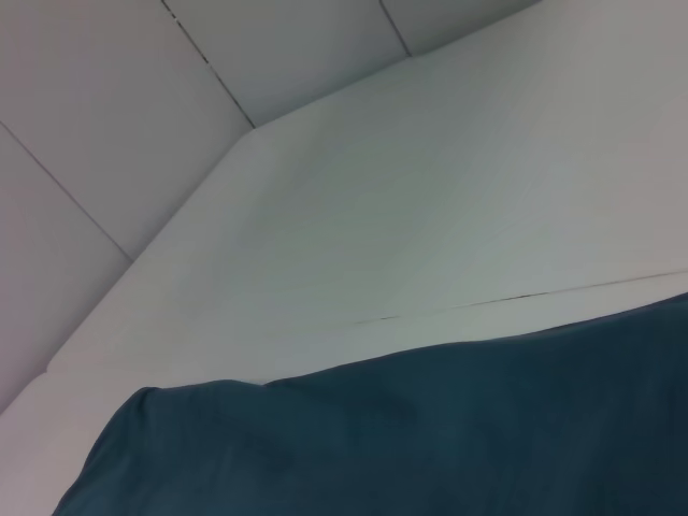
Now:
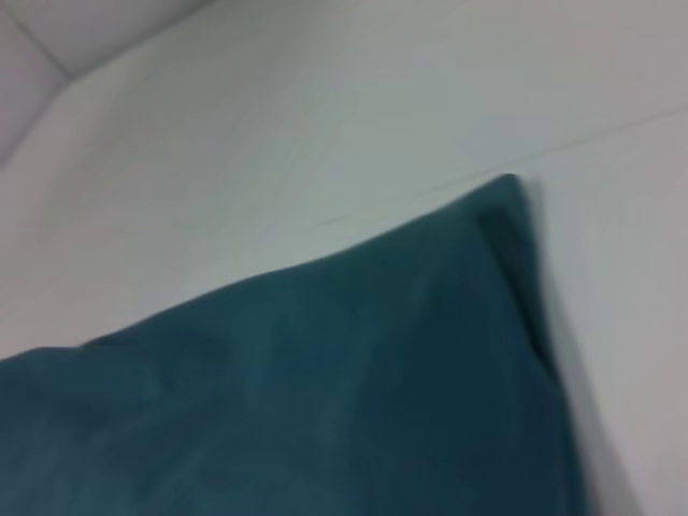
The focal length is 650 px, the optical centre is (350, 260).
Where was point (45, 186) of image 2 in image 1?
[228, 225]
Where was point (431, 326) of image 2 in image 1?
[664, 432]
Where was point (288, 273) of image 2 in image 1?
[485, 346]
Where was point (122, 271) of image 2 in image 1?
[304, 317]
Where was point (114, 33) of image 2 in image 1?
[299, 87]
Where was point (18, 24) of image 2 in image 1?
[215, 73]
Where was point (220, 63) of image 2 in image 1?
[405, 124]
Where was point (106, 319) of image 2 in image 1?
[289, 363]
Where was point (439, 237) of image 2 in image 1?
[668, 332]
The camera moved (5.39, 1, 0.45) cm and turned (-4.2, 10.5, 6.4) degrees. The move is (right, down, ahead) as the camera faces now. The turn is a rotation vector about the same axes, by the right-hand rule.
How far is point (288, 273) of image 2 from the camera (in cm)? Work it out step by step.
Same point in image 1: (485, 346)
Lens distortion: small
Without the rotation = (485, 346) rotated by (4.2, -10.5, -6.4) degrees = (370, 288)
Parallax in x = 370 − 288 = 82 px
Pixels from centre = 370 − 350 = 20 px
Depth = (focal length × move right − pixels from centre × move ahead) / parallax = (650 × 5.39 − 20 × 0.45) / 82 = (3503.5 − 9) / 82 = 3494.5 / 82 = 42.6 cm
